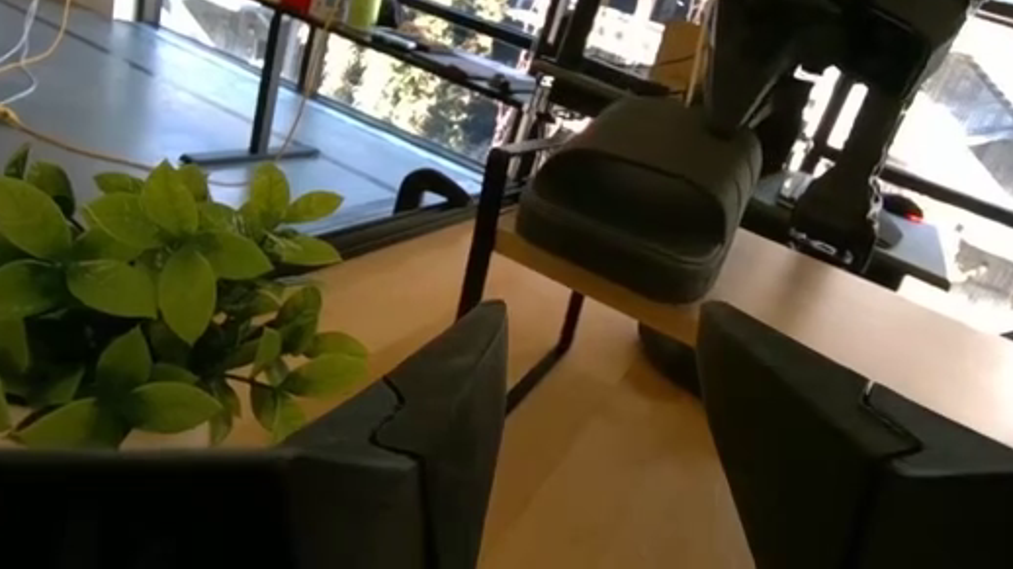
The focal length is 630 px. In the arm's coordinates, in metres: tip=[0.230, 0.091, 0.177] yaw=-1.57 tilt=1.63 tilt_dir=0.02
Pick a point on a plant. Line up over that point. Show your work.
Plant: at (55, 335)
Spot straight below the gripper: below the picture
Offset right in the picture ≈ -0.137 m
Offset up in the picture ≈ 0.073 m
Picture right, in the arm's axes = (cos(yaw), sin(yaw)) = (cos(-1.57), sin(-1.57)) = (0.001, -1.000)
Picture up, in the arm's axes = (-sin(yaw), cos(yaw)) = (1.000, 0.001)
Move = offset right × picture right + offset up × picture up = -0.137 × (0.001, -1.000) + 0.073 × (1.000, 0.001) = (0.073, 0.137) m
New position = tip + move = (0.230, 0.091) + (0.073, 0.137) = (0.303, 0.228) m
Length of the move = √(0.073² + 0.137²) = 0.155 m
Lined up before the move (within 0.02 m)? 0.155 ≥ 0.02, so no
